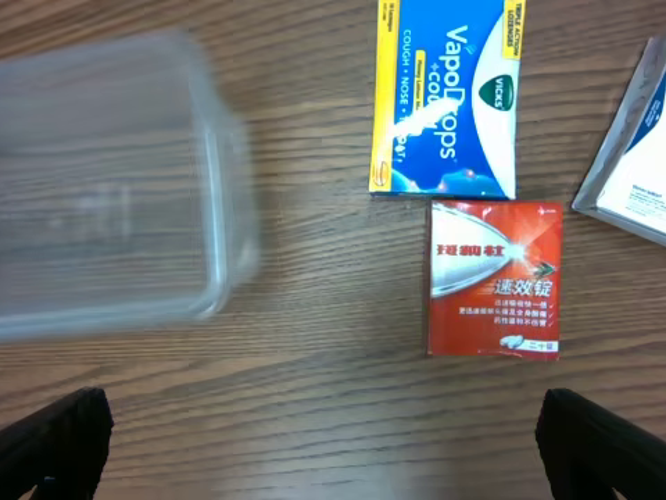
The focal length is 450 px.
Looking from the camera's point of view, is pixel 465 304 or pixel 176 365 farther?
pixel 176 365

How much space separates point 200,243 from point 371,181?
126 millimetres

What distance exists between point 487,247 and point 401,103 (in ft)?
0.31

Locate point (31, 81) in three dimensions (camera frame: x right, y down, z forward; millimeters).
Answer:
(-220, -123, 317)

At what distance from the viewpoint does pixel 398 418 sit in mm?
293

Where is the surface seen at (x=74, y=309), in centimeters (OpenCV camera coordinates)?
(-18.7, 4.3, 31.8)

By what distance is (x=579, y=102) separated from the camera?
10.72 inches

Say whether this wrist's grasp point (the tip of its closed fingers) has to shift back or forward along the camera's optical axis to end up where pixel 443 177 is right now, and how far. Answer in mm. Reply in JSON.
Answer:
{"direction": "forward", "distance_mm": 159}

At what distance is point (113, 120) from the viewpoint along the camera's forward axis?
0.31m

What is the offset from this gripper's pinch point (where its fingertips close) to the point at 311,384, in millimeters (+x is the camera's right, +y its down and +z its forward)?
(-11, 54, 204)

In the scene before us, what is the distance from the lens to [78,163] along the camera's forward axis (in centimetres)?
31.4

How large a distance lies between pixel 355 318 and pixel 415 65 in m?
0.16

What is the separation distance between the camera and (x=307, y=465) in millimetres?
301

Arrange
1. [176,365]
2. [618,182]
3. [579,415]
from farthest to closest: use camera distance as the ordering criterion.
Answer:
[176,365]
[618,182]
[579,415]

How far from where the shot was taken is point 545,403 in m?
0.09

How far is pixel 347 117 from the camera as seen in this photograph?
0.953 feet

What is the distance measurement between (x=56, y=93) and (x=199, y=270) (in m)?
0.17

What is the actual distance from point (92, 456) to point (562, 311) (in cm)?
26.6

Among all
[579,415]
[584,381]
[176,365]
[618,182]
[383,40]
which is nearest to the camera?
[579,415]

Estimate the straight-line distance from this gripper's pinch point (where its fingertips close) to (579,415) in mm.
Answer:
49

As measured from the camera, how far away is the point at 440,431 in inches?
11.39

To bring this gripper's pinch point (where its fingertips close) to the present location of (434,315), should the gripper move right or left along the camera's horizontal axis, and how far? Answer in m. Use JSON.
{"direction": "right", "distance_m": 0.061}

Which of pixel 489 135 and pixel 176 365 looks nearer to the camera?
pixel 489 135

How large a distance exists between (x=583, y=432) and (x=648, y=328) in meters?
0.24

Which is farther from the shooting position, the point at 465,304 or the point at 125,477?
the point at 125,477

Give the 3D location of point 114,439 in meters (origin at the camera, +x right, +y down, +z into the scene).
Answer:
(-0.158, 0.137, 0.318)

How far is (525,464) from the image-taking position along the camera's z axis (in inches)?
11.15
